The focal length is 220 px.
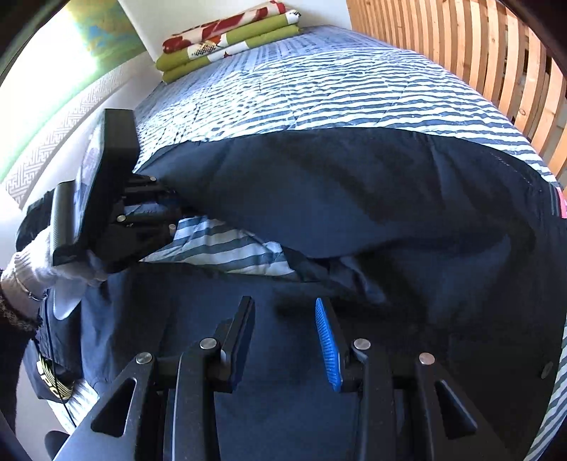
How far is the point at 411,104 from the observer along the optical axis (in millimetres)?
248

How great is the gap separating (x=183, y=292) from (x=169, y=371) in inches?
5.00

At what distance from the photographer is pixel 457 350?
0.338ft

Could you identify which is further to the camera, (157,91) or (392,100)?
(157,91)

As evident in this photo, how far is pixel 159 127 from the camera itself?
49.4 centimetres

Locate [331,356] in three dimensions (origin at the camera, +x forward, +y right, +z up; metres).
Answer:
(0.079, 0.019, -0.044)

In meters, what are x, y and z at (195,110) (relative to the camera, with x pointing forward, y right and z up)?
(0.458, -0.230, 0.354)

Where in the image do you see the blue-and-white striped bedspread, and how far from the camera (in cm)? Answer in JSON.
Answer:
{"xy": [319, 88], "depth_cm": 32.9}

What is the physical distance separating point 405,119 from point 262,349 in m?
0.326

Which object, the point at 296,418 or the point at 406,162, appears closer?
the point at 296,418

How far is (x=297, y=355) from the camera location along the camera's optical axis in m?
0.139

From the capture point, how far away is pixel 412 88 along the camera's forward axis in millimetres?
268

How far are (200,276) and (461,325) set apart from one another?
0.216m

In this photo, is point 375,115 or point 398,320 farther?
point 375,115

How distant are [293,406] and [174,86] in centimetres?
136.2

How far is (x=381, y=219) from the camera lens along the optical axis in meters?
0.156

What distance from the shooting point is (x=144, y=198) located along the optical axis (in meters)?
0.192

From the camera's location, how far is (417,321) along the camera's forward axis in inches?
4.97

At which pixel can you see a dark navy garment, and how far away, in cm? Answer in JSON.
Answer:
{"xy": [354, 184], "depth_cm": 17.4}

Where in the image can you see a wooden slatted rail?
(478, 71)
